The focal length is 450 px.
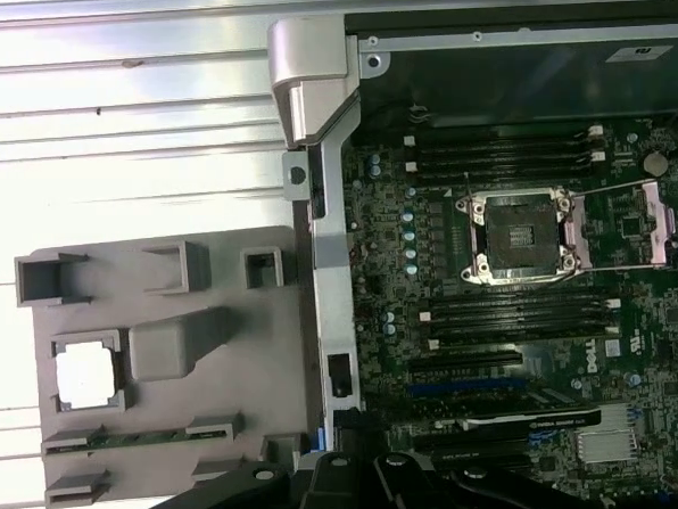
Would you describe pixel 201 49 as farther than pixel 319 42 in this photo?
Yes

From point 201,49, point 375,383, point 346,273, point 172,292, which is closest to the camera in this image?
point 346,273

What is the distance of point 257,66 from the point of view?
0.380m

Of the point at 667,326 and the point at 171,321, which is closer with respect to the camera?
the point at 171,321

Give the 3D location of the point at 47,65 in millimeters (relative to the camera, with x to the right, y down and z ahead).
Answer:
(-247, -160, 375)

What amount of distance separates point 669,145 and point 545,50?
223mm

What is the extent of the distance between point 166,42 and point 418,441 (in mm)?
389

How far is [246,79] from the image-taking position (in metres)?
0.379

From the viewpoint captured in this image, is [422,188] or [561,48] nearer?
[561,48]

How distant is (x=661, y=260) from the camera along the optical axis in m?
0.308

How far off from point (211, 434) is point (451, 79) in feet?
0.988

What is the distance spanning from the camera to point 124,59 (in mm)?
377

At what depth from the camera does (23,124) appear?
1.219 ft

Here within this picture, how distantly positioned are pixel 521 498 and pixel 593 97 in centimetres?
31.5

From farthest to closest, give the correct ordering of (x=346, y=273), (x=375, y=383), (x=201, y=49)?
(x=201, y=49), (x=375, y=383), (x=346, y=273)

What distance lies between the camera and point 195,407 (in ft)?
1.182

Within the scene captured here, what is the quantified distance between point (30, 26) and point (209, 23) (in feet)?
0.497

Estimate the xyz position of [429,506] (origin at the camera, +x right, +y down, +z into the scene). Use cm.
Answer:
(1.8, 5.1, 9.1)

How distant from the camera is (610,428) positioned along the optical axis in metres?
0.352

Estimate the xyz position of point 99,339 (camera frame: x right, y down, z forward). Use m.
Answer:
(-0.188, 0.067, 0.348)

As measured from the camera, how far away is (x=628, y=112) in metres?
0.361

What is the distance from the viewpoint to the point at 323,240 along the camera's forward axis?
0.720 ft

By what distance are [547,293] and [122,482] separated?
374 mm
